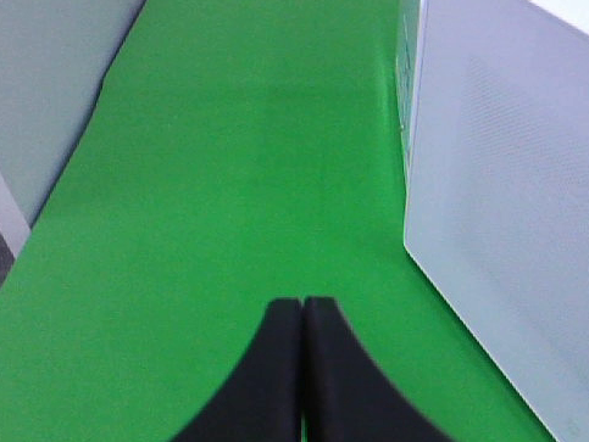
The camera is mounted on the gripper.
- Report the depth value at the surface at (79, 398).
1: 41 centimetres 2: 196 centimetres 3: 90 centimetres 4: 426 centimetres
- 1: 41 centimetres
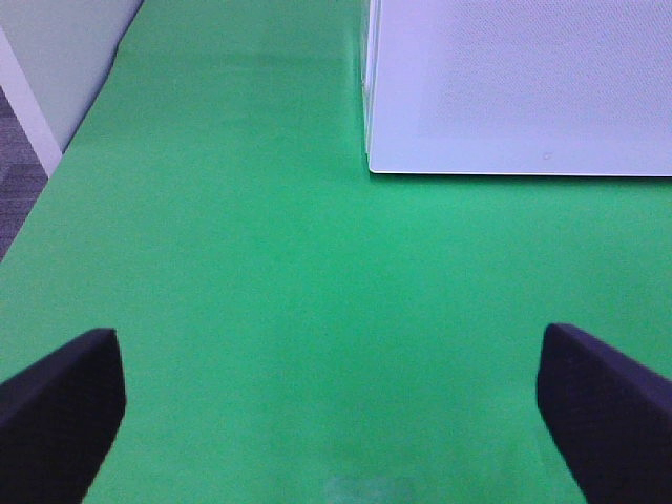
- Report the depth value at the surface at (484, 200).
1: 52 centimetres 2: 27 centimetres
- 1: 52 centimetres
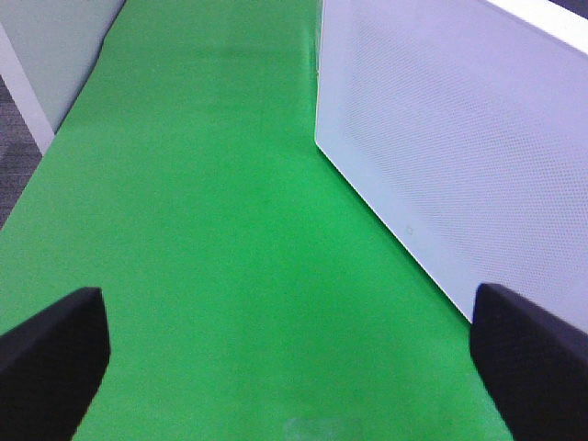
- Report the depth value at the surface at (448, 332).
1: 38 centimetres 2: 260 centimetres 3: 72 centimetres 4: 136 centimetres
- 1: 38 centimetres
